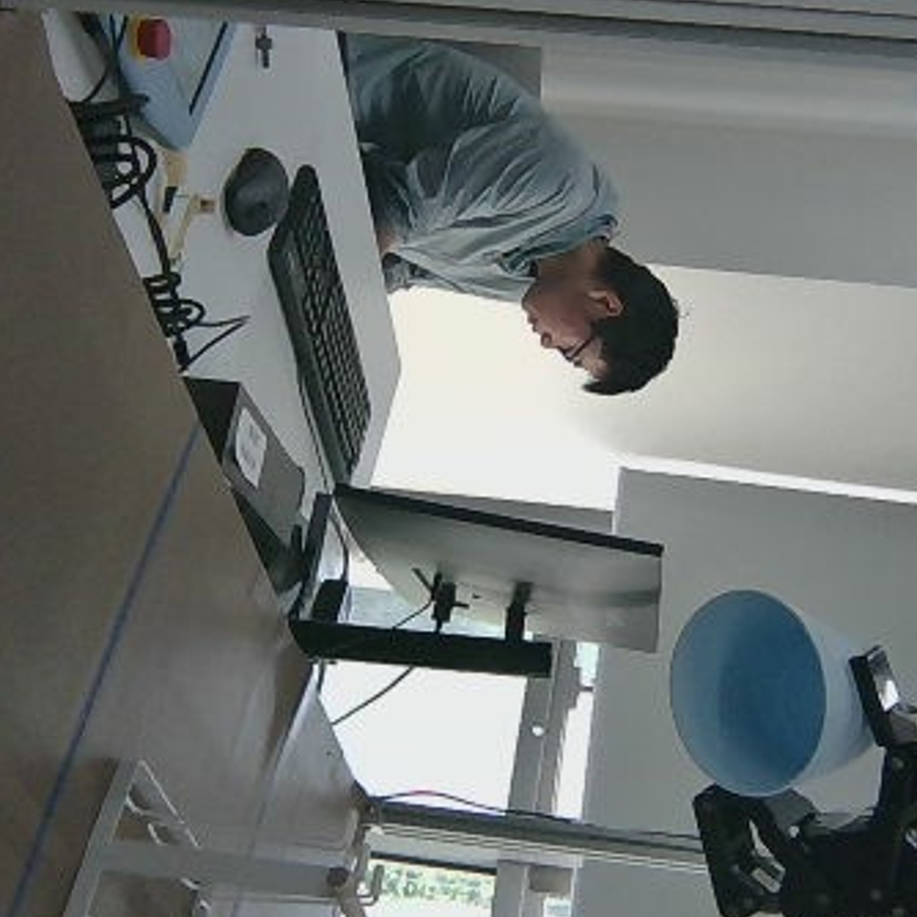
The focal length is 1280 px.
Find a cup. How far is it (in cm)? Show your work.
Location: (761, 690)
Edges: (755, 590), (781, 792)
Size in pixels = √((781 - 755)² + (792 - 590)²) = 204 px
Actual size ≈ 9.1 cm
Depth = focal length × actual size / size in pixels = 1280 × 9.1 / 204 = 57.1 cm
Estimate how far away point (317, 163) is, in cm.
147.9
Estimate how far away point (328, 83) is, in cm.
149.3
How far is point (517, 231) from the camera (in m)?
1.969
